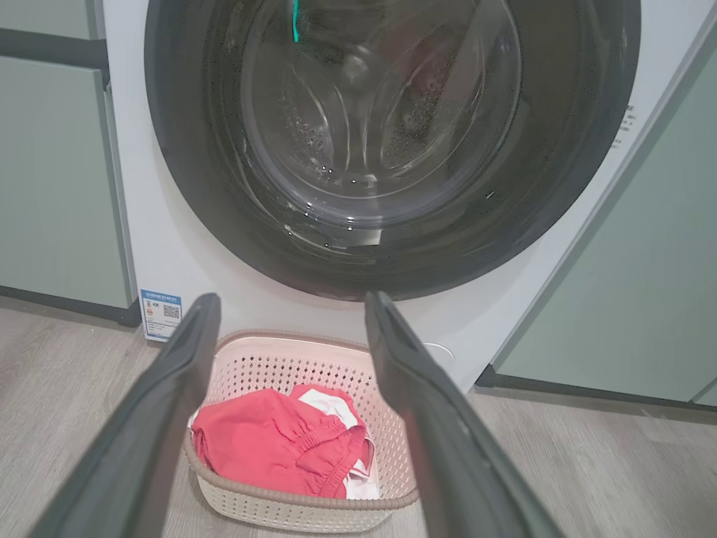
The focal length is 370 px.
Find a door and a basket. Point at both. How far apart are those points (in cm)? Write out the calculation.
Door: at (573, 150), depth ~ 38.2 cm
Basket: at (304, 509), depth ~ 41.1 cm
Difference in the image plane ~ 49.3 cm
Depth difference = 41.1 - 38.2 = 2.9 cm
Straight-line distance = sqrt(difference in the image plane**2 + depth difference**2) = sqrt(49.3**2 + 2.9**2) = 49.4 cm
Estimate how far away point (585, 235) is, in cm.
49.7
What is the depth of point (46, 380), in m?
0.615
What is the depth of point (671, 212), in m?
0.458
